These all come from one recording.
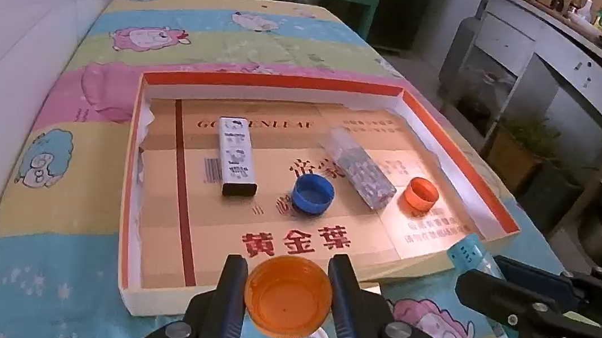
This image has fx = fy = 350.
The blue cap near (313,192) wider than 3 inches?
no
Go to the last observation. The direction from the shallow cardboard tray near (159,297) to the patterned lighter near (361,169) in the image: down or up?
up
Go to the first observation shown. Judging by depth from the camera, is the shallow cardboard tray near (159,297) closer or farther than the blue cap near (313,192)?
closer
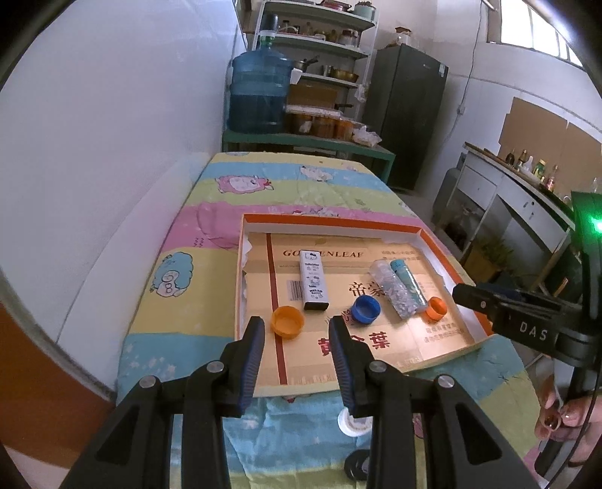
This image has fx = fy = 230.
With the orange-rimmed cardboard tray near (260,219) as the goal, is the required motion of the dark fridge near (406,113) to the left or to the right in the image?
left
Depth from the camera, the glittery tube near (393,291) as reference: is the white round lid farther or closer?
closer
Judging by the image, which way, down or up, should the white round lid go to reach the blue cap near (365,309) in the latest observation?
up
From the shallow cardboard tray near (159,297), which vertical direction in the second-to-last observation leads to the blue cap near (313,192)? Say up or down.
up
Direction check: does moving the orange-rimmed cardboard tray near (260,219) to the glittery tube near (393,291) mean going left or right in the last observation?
right
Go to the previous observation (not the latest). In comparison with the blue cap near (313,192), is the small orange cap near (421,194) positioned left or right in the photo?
right
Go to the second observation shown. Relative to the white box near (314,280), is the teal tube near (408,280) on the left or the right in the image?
right
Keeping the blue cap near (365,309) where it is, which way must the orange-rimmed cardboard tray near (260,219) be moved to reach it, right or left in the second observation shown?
right
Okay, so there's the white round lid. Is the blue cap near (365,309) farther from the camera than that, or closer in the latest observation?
farther
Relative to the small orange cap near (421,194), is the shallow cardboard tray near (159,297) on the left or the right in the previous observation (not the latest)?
left
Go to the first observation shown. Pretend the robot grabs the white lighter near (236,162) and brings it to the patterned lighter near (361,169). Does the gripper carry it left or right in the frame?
right
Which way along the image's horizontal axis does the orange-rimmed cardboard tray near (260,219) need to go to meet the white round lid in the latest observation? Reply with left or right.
right
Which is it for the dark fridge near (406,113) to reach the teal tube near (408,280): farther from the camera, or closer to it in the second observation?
closer
